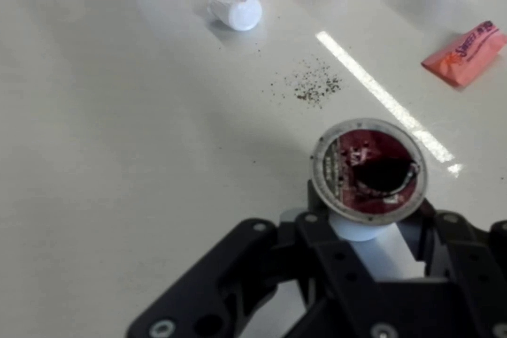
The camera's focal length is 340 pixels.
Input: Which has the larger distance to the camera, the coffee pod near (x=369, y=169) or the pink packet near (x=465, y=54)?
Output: the pink packet
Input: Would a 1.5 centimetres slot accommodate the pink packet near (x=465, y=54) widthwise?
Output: no
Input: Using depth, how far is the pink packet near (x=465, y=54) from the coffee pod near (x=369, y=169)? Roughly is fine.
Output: approximately 13 centimetres
